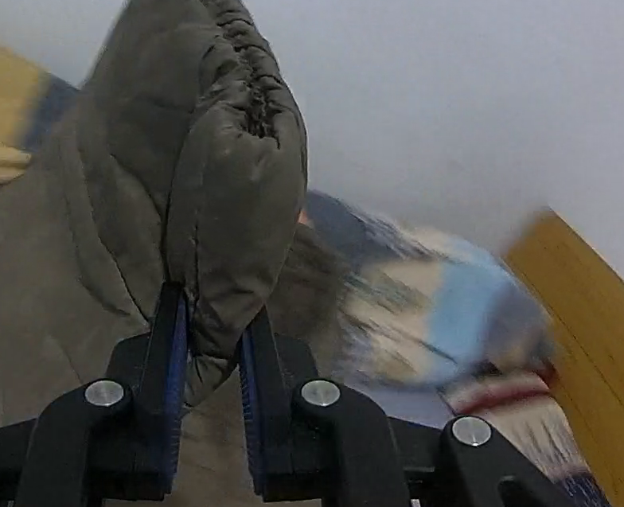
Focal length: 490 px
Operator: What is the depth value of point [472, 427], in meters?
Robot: Roughly 0.075 meters.
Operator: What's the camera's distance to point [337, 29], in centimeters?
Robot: 96.4 centimeters, roughly.
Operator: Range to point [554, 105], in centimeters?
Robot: Point [554, 105] sits about 121.7 centimeters away.
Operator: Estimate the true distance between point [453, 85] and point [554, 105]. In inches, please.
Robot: Looks like 14.2 inches.
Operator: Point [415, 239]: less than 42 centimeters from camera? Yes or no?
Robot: no
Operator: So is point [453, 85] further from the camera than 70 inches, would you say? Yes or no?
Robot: no
